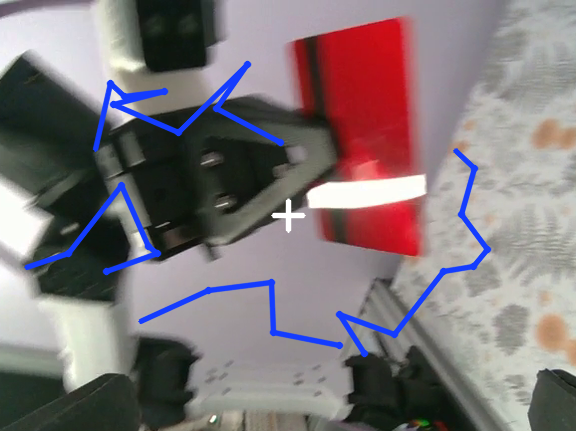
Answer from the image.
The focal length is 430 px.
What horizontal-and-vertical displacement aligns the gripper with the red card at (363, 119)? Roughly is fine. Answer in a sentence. In the wrist camera view, aligning the jaws with the red card at (363, 119) takes a move of 1 cm right and 4 cm up.
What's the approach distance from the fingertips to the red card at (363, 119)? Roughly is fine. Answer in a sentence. Depth-wise, along the approach, the red card at (363, 119) lies in front of the fingers by 9 cm.
